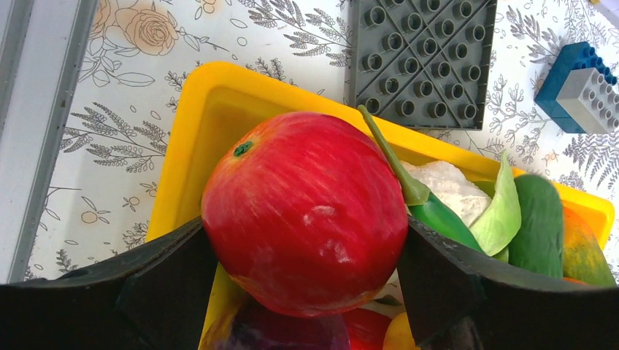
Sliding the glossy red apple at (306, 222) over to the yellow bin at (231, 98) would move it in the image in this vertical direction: up.
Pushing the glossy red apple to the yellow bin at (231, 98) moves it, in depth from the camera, farther
